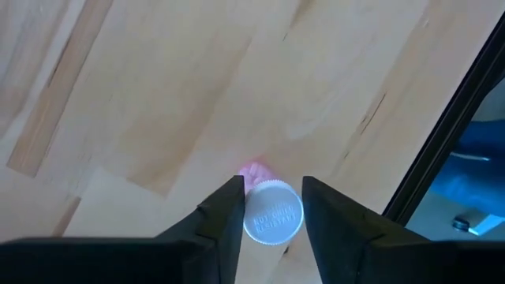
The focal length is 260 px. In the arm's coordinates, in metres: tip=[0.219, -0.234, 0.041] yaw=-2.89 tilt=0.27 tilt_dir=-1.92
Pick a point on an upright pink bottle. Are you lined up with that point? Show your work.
Upright pink bottle: pixel (272, 214)
Spot straight below the gripper: (277, 188)
Error right in the picture ≈ -0.002 m
Error up in the picture ≈ -0.010 m
Picture right, in the arm's axes = (cos(yaw), sin(yaw)) = (cos(-2.89), sin(-2.89)) = (-0.969, -0.249)
Picture up, in the arm's axes = (-sin(yaw), cos(yaw)) = (0.249, -0.969)
Move = error right × picture right + error up × picture up = -0.002 × (-0.969, -0.249) + (-0.010) × (0.249, -0.969) = (-0.001, 0.010) m
Target = tip + move = (0.219, -0.234) + (-0.001, 0.010) = (0.218, -0.224) m
Distance to move = √((-0.001)² + 0.010²) = 0.010 m
Lined up (within 0.02 m)? 0.010 < 0.02, so yes
